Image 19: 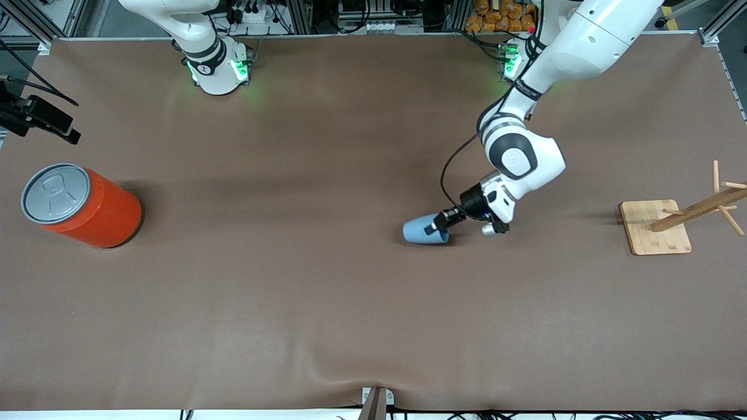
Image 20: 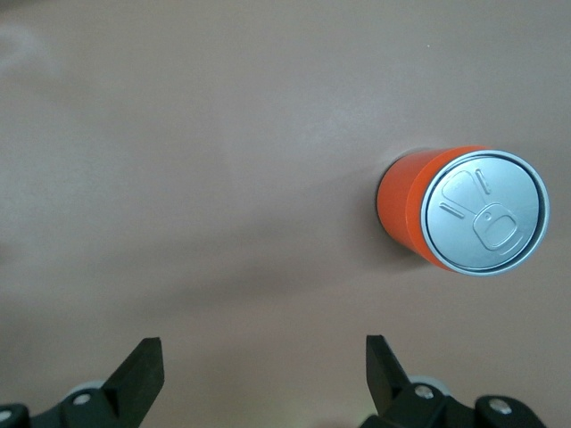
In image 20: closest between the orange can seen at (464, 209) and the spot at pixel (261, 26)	orange can seen at (464, 209)
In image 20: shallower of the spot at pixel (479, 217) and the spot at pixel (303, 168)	spot at pixel (479, 217)
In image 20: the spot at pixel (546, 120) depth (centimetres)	61.3
